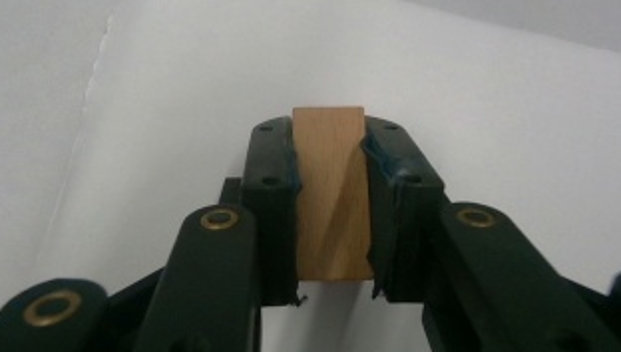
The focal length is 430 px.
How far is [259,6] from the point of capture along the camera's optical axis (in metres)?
0.121

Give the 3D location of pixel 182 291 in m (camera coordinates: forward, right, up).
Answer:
(0.060, -0.018, -0.016)

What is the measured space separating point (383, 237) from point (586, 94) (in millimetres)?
74

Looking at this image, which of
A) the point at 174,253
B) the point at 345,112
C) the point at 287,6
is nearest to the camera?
the point at 174,253

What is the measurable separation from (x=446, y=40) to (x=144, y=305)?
10.0 centimetres

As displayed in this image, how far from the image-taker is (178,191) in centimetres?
11.0

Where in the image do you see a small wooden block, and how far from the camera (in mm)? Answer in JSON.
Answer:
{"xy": [333, 191], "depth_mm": 97}

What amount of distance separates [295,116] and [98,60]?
0.061 m

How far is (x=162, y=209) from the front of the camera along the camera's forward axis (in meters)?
0.109

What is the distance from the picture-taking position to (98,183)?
0.111 meters

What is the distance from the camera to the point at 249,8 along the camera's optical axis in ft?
0.398

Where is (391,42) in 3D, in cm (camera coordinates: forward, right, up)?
(11.9, 2.2, 3.6)

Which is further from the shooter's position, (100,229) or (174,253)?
(100,229)

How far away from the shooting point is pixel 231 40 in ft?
0.391

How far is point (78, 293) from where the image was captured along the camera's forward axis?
6.2cm

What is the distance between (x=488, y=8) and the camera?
4.79 inches

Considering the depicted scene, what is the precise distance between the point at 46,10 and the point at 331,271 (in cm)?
10.8

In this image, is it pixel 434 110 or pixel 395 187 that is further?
pixel 434 110
